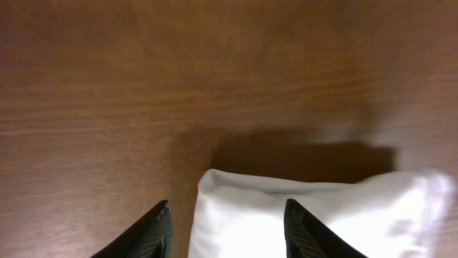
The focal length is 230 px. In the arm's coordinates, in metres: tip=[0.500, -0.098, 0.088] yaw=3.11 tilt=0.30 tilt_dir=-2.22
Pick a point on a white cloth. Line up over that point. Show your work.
White cloth: at (383, 211)
Spot straight below the gripper: (208, 146)
Offset right in the image ≈ 0.143 m
Offset up in the image ≈ -0.053 m
Image right, in the arm's axes = (cos(yaw), sin(yaw)) = (cos(3.11), sin(3.11)) = (-1.000, 0.032)
Image up, in the arm's axes = (-sin(yaw), cos(yaw)) = (-0.032, -1.000)
Move = offset right × image right + offset up × image up = 0.143 × (-1.000, 0.032) + (-0.053) × (-0.032, -1.000) = (-0.141, 0.058) m
Target = tip + move = (0.500, -0.098) + (-0.141, 0.058) = (0.359, -0.040) m
Length of the move = √((-0.141)² + 0.058²) = 0.152 m
Lined up already (within 0.02 m)? 0.152 ≥ 0.02, so no
